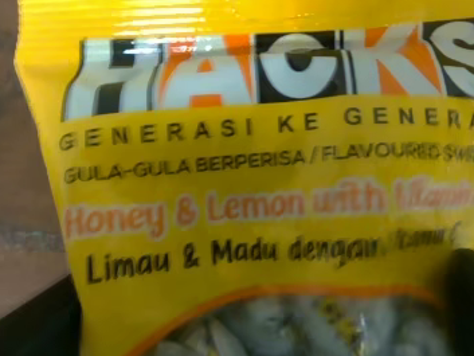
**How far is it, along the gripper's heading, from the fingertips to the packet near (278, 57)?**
Roughly 0.7 inches.

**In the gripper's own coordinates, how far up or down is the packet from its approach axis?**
1.8 inches up.

